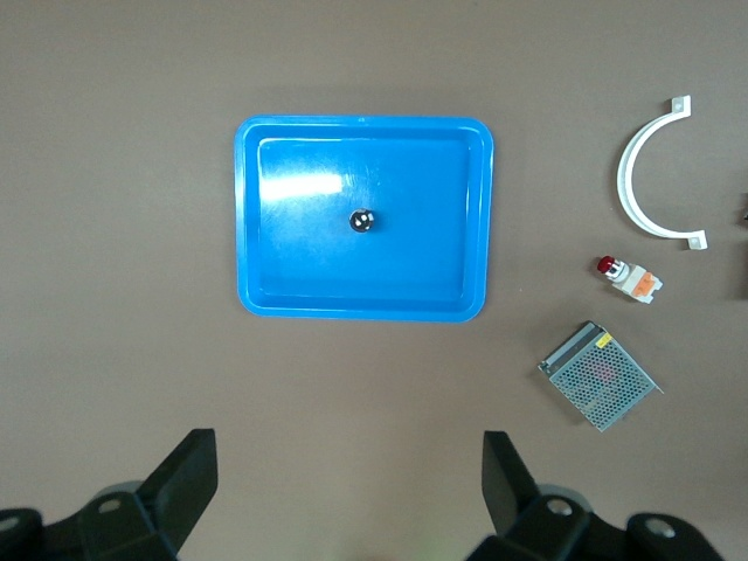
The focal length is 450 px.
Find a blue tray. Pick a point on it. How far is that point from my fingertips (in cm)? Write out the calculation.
Where the fingertips would meet: pixel (349, 456), depth: about 16.4 cm
Blue tray: pixel (406, 257), depth: about 62.9 cm
Forward = object depth - fingertip depth = 62.9 - 16.4 = 46.5 cm
Right of the fingertips: about 5.0 cm
Down from the fingertips: about -10.1 cm
Straight-line distance = sqrt(forward^2 + right^2 + down^2) = sqrt(46.5^2 + 5.0^2 + (-10.1)^2) = 47.8 cm
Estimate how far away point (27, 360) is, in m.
0.671
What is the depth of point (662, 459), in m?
0.661
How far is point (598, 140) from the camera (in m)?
0.597
